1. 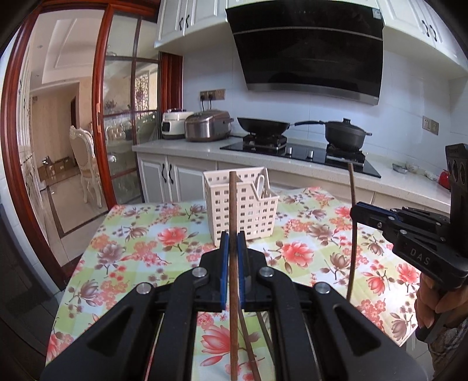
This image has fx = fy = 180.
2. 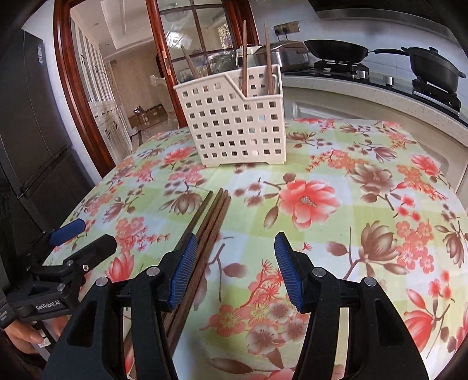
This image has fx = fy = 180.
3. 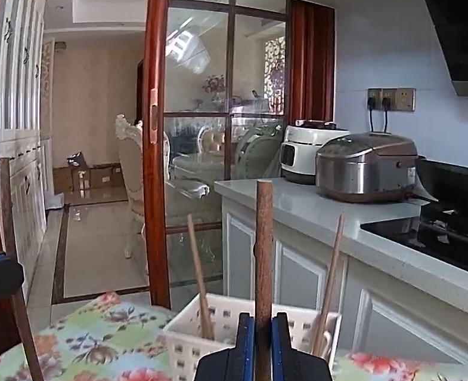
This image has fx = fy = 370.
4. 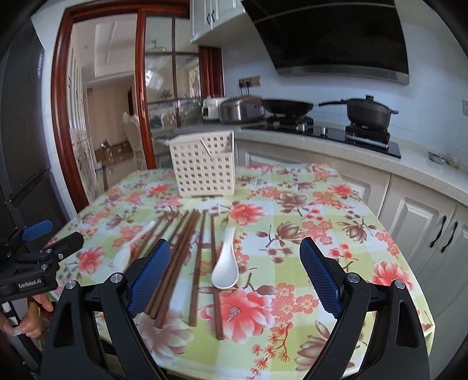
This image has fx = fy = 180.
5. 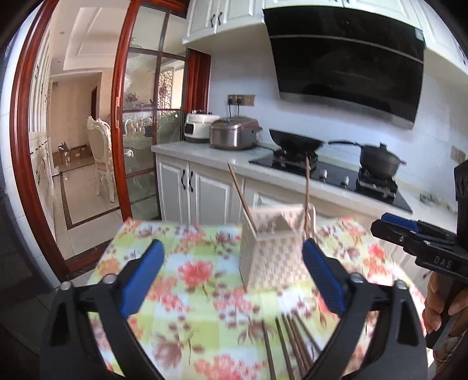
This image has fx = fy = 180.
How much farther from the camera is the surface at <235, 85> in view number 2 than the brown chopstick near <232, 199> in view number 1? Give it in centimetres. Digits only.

4.8

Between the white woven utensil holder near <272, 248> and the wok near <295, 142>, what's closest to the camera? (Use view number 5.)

white woven utensil holder

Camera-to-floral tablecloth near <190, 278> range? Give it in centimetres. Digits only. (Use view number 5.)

33.2

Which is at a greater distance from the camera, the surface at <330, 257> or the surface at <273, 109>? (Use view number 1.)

surface at <273, 109>

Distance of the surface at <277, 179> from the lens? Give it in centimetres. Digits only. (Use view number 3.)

156.0

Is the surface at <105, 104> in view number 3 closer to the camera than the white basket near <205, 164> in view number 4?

Nope.

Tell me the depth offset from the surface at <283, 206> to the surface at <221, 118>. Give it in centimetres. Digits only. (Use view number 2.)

3.4

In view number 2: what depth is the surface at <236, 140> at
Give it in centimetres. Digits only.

25.7

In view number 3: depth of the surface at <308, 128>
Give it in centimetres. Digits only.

137.7

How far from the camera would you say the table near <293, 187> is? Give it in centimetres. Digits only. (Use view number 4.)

46.6

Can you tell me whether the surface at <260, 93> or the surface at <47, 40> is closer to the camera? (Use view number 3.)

surface at <260, 93>

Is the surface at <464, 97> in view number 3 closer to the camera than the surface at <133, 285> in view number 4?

Nope.

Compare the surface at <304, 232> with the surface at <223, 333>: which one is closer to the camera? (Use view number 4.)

surface at <223, 333>

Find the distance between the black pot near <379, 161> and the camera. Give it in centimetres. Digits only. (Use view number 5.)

59.7

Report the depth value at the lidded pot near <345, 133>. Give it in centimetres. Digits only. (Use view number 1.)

70.1

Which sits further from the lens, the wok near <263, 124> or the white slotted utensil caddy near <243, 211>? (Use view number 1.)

wok

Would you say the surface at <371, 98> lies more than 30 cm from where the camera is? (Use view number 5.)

Yep.

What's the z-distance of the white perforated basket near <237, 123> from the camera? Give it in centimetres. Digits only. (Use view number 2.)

23.9

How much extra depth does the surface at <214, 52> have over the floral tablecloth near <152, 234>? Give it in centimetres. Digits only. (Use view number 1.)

78.1

